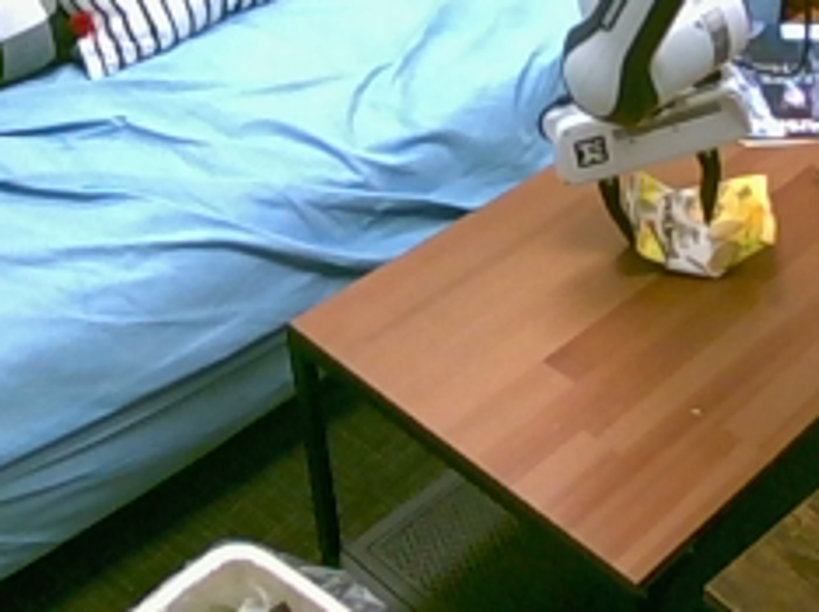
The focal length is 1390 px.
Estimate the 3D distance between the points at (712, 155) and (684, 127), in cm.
5.2
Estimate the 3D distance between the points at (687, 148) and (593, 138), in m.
0.097
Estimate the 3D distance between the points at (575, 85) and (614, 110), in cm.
4.2
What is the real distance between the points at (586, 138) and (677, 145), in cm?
9.3
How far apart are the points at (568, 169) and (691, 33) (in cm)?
23.9
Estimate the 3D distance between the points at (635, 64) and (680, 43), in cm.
6.3
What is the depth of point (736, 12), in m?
1.212
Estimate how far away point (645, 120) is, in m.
1.178
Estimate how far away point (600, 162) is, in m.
1.367
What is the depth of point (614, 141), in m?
1.361
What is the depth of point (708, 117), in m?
1.363
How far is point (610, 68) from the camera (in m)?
1.151
